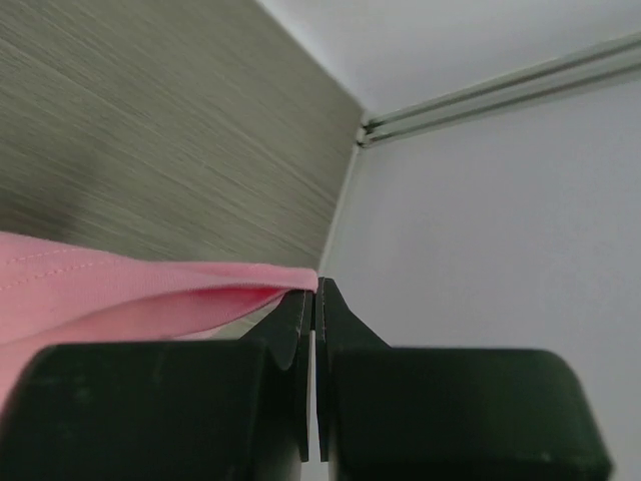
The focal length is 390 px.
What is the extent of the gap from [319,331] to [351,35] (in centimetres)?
45.8

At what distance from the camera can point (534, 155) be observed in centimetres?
41.6

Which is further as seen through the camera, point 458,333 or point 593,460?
point 458,333

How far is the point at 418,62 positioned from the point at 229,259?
1.072 feet

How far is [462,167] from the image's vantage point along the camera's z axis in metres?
0.474

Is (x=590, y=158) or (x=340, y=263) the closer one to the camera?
(x=590, y=158)

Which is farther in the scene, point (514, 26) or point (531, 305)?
point (514, 26)

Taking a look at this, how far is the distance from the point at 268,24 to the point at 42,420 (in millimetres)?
483

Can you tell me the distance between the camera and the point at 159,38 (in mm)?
350

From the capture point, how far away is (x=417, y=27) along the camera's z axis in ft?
1.418

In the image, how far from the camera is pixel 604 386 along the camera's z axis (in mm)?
299

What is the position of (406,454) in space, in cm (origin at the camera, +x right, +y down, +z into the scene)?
(0.6, 1.6, 3.0)

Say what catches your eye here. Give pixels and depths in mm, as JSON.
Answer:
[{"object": "hem", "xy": [121, 287], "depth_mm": 123}]

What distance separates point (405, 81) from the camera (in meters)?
0.511

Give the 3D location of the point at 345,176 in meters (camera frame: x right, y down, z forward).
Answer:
(0.030, -0.083, 0.516)

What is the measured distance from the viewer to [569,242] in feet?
1.175

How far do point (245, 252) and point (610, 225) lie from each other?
33.8cm

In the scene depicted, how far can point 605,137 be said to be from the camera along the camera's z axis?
1.227 feet
